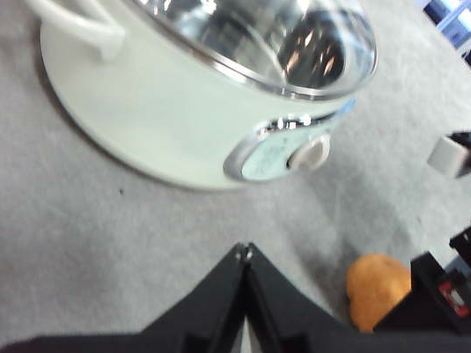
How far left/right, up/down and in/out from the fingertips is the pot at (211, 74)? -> 2 centimetres to the left, 5 centimetres up and 12 centimetres forward from the fingertips.
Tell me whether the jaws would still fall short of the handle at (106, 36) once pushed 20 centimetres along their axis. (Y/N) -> N.
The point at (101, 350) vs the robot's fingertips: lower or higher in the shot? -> In the shot, the point at (101, 350) appears lower than the robot's fingertips.
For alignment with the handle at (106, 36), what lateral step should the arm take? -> Roughly 8 centimetres to the left for the handle at (106, 36).
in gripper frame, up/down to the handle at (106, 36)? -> Shift 7 centimetres up to line up.
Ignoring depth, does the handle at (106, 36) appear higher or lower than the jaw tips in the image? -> In the image, the handle at (106, 36) appears higher than the jaw tips.
